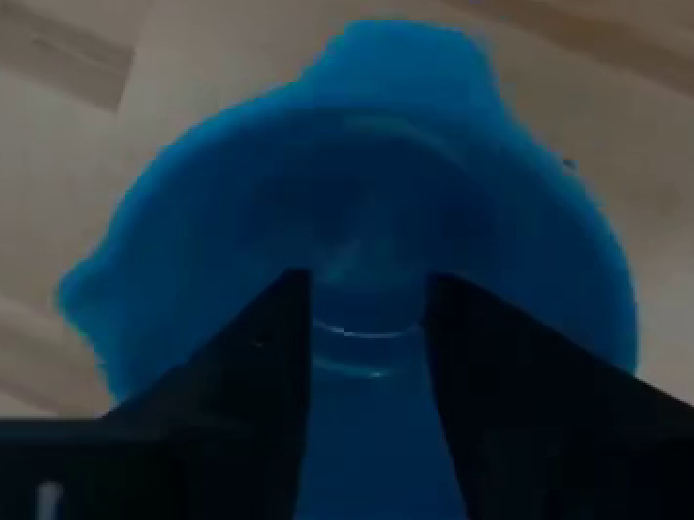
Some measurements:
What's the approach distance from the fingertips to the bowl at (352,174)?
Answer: 0.6 in
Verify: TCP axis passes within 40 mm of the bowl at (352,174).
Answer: yes
